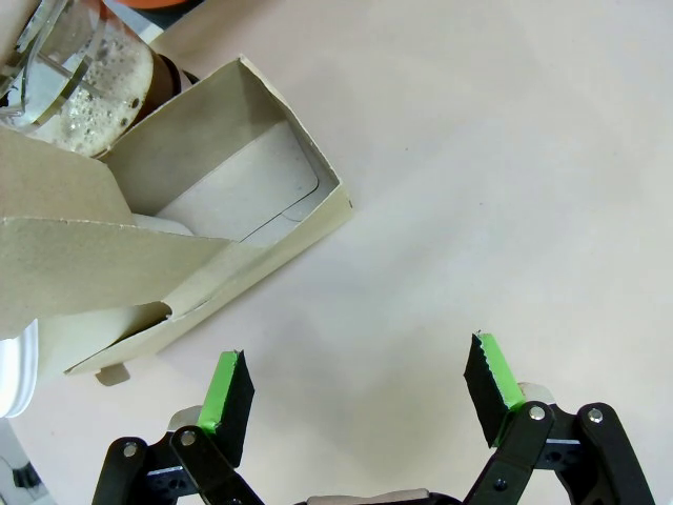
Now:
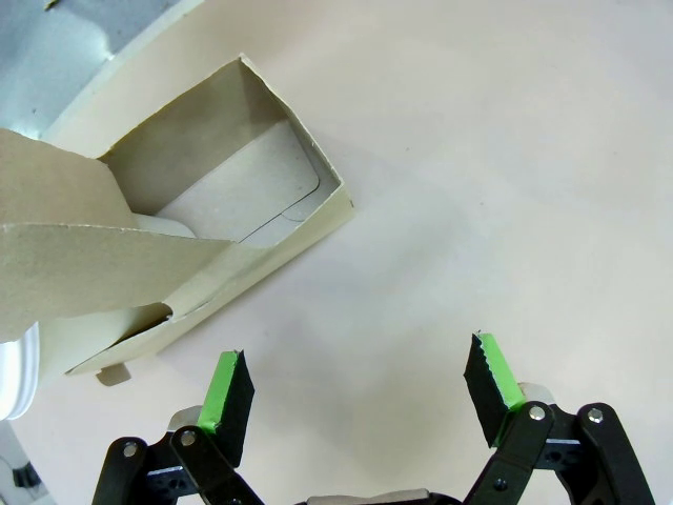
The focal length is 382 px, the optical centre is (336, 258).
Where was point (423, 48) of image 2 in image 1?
[422, 49]
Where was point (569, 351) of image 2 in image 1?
[569, 351]
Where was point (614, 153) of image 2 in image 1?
[613, 152]
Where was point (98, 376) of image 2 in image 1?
[97, 375]
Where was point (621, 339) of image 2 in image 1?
[621, 338]
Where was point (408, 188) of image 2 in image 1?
[407, 188]
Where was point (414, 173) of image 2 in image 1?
[414, 172]
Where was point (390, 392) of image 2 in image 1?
[390, 392]
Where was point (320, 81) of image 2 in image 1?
[319, 81]
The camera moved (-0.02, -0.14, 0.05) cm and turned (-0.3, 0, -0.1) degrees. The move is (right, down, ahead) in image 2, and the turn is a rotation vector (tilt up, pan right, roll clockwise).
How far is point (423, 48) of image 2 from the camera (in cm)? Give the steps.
Match in image 1: (422, 49)
Lens distortion: too large to triangulate
Depth by eye ≈ 24.3 cm
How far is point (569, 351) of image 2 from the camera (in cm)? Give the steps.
Match in image 1: (569, 351)
Lens distortion: too large to triangulate
Depth by eye ≈ 21.9 cm
